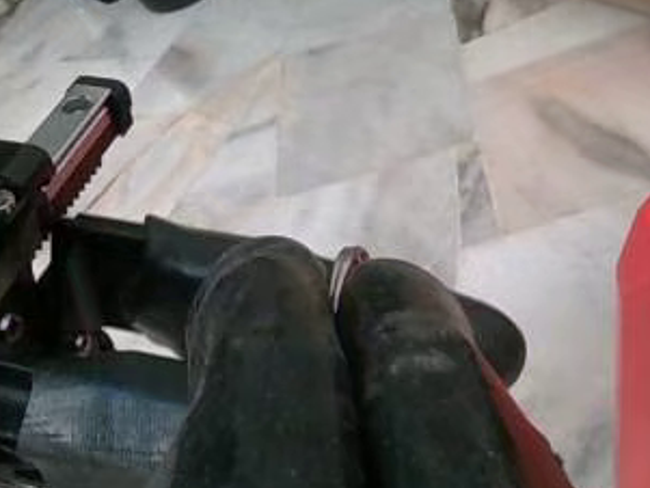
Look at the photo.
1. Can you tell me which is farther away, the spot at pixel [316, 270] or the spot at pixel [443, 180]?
the spot at pixel [443, 180]
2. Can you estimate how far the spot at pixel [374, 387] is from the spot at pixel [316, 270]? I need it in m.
0.027 m
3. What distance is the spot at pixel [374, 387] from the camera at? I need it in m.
0.067 m
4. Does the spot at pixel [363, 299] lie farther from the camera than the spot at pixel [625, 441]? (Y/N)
N
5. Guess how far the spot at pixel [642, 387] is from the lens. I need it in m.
0.556 m
